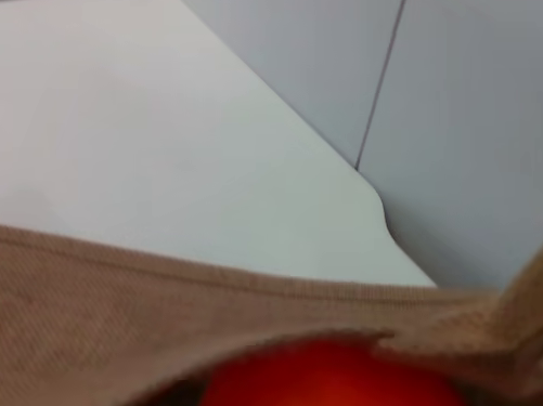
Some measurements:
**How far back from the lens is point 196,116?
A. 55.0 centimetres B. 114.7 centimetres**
A.

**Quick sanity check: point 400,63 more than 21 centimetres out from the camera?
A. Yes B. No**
A.

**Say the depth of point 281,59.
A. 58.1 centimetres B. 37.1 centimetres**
A.

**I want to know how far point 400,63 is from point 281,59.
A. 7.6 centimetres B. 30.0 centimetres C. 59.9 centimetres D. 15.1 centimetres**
D.

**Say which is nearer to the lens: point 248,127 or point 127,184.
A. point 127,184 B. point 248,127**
A.

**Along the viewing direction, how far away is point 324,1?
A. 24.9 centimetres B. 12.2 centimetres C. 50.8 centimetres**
C.

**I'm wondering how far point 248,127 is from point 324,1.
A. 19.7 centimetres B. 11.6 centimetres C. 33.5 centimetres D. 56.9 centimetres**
B.

